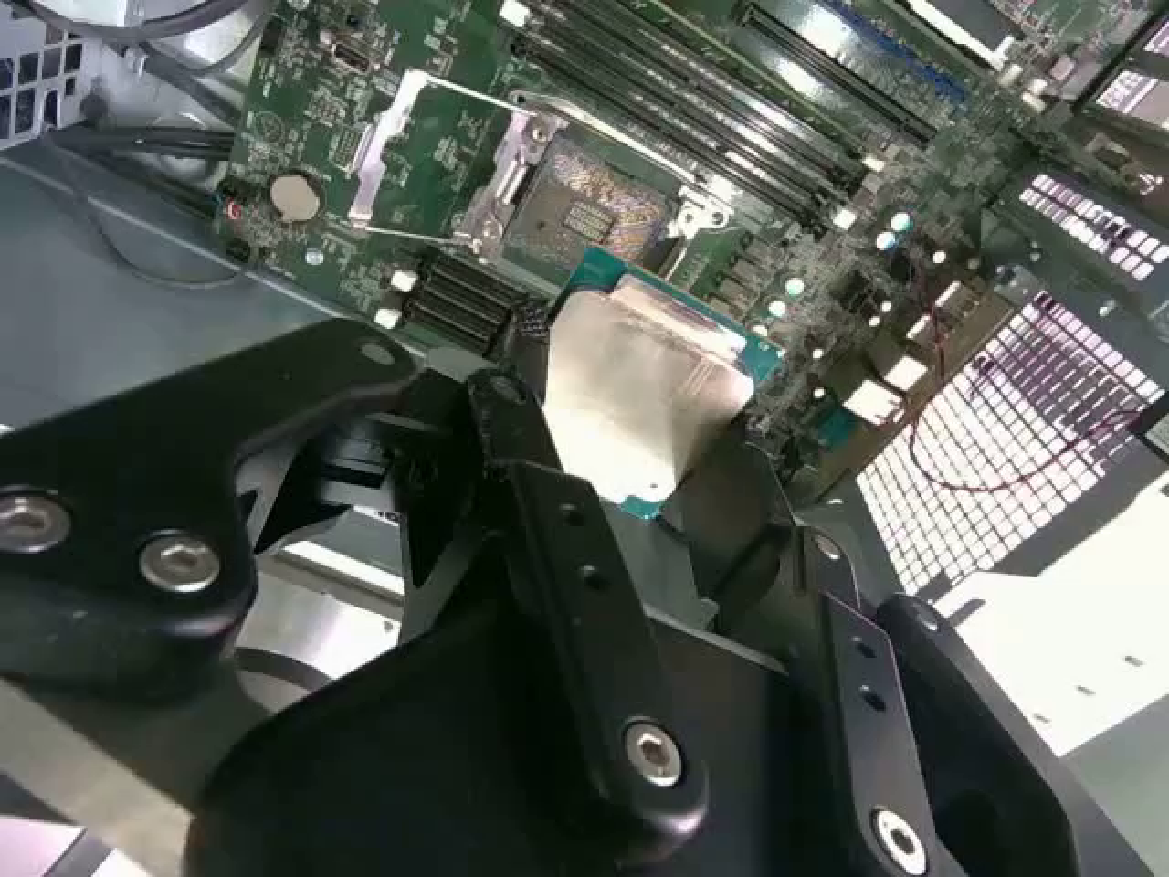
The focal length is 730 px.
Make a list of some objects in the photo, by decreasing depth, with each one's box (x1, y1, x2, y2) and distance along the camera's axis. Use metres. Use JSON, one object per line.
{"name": "black cable", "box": [234, 647, 334, 692], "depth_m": 0.370}
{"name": "black cable", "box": [86, 152, 219, 221], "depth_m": 0.323}
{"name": "black cable", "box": [69, 143, 230, 163], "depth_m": 0.306}
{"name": "metal CPU socket", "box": [504, 137, 674, 272], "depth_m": 0.301}
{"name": "green computer motherboard", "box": [217, 0, 1149, 449], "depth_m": 0.293}
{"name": "black cable", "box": [55, 126, 234, 152], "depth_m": 0.293}
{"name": "black cable", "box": [142, 46, 239, 126], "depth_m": 0.291}
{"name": "black RAM slot", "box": [742, 4, 937, 146], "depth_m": 0.274}
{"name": "black RAM slot", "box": [550, 11, 844, 199], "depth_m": 0.274}
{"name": "black RAM slot", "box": [544, 0, 862, 188], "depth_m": 0.273}
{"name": "black cable", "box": [152, 0, 278, 79], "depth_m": 0.272}

